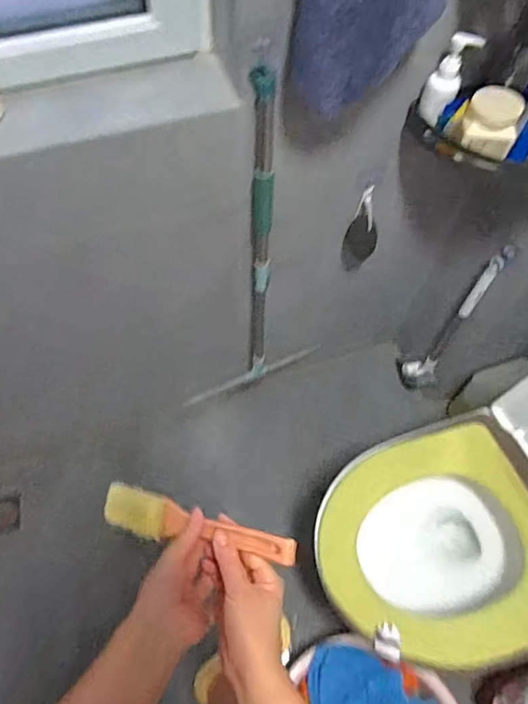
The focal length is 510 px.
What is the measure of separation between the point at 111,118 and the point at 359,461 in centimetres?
73.1

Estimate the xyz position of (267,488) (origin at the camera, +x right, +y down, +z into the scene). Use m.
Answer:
(0.004, 0.357, 1.390)

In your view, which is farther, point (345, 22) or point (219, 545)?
point (345, 22)

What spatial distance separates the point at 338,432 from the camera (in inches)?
54.31

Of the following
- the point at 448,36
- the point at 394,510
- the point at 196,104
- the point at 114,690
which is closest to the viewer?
the point at 114,690

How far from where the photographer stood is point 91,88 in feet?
2.211

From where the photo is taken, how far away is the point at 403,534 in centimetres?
118.0

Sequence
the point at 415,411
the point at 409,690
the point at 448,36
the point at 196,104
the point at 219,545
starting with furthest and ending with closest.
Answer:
the point at 415,411
the point at 409,690
the point at 196,104
the point at 448,36
the point at 219,545

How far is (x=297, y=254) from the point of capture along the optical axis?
0.998 m

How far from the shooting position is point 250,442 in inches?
55.84

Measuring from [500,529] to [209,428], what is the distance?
2.399ft

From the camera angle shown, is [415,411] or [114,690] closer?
[114,690]

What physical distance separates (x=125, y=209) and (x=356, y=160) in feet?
1.284

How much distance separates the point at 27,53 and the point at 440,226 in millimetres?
885

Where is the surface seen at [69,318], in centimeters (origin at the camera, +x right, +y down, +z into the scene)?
(-39.2, -6.7, 98.8)

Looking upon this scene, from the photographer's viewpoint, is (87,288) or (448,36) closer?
(448,36)

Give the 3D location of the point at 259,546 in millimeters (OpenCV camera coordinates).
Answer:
(-6, 171, 468)

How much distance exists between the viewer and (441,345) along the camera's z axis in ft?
4.212

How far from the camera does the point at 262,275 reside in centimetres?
94.2

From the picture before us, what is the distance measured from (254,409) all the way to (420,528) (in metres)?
0.498

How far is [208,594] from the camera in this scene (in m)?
0.518

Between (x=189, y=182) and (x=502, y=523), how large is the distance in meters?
0.874

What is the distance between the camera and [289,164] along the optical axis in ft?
2.462
